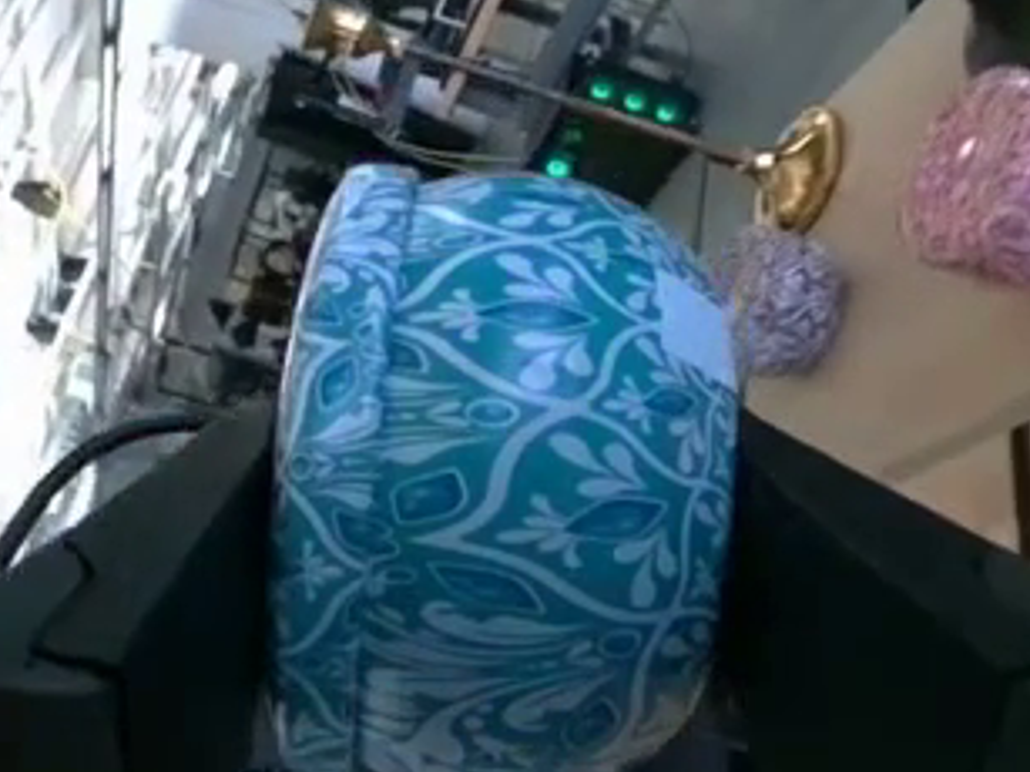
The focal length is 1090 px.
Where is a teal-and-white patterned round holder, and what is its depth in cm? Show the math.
Location: (498, 491)
Edges: (276, 475), (731, 506)
Apparent span = √((731 - 276)² + (506 - 475)²) = 456 px
Physical span ≈ 3.8 cm
Distance = focal length · physical span / apparent span = 1090 · 3.8 / 456 = 9.1 cm
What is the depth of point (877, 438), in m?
0.39
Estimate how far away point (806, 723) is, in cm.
8.2
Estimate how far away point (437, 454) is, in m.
0.09
